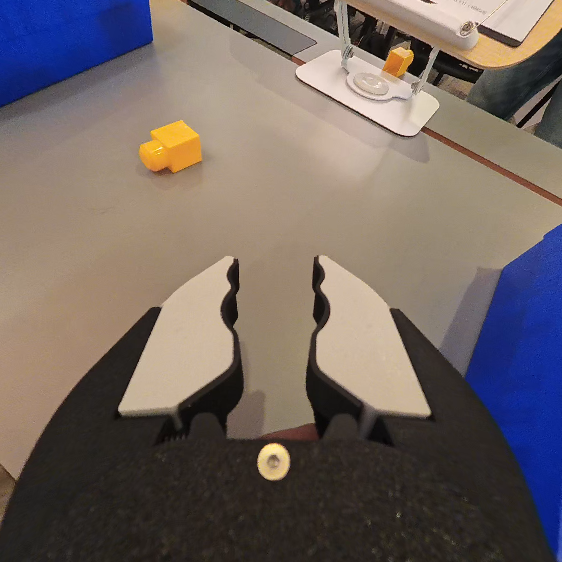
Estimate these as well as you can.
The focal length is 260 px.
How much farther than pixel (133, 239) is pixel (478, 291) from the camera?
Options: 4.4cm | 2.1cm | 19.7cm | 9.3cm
4.4cm
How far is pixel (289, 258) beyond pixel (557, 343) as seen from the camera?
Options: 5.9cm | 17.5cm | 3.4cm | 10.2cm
10.2cm
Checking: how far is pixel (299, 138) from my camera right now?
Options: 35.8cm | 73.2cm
35.8cm
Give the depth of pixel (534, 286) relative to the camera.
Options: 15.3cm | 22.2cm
22.2cm
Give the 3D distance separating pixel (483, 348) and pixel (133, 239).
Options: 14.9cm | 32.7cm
32.7cm
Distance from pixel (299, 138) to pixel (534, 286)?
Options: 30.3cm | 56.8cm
30.3cm
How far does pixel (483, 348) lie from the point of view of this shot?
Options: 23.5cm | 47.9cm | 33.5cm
23.5cm
